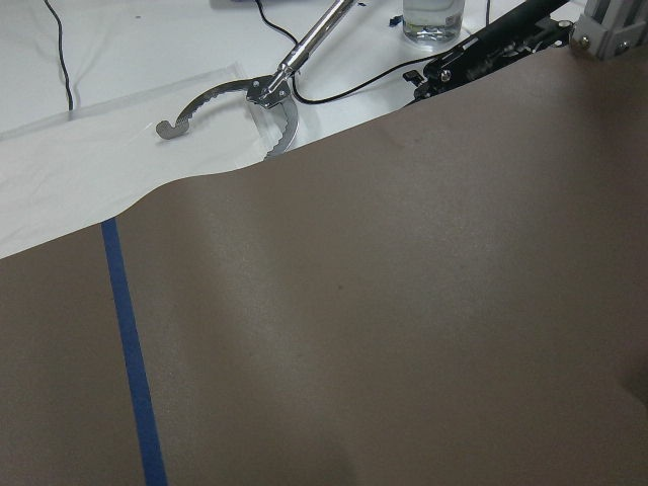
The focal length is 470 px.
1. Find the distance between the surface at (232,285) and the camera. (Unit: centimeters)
28.0 centimetres.
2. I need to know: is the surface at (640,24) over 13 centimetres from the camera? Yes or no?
Yes.
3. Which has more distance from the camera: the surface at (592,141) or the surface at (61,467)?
The surface at (592,141).
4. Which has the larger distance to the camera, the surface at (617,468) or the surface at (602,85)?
The surface at (602,85).
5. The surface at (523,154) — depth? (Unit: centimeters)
31.1 centimetres.
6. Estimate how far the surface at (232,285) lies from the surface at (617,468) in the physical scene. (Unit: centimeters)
21.2 centimetres.
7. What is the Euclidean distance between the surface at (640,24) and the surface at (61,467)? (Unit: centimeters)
45.3 centimetres.
